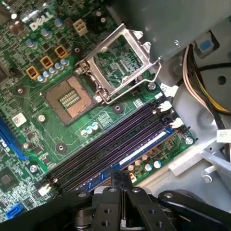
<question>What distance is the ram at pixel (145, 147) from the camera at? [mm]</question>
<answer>187 millimetres.</answer>
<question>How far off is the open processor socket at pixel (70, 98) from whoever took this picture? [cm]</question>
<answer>20 centimetres.</answer>
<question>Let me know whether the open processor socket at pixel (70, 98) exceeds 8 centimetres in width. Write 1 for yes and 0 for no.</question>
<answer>0</answer>
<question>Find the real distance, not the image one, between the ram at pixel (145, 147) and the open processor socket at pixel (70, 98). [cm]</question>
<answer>9 centimetres.</answer>
